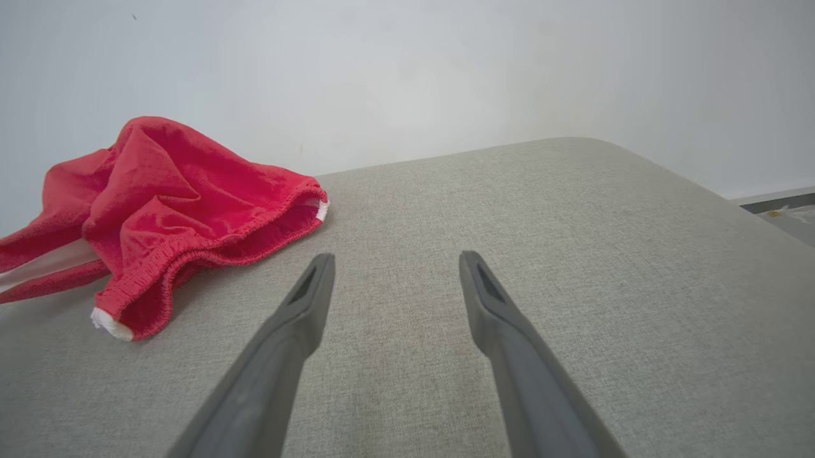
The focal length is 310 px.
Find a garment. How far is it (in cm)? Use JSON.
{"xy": [162, 208], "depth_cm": 22.3}
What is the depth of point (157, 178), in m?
0.221
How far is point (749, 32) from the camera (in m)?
0.515
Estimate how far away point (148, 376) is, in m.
0.189
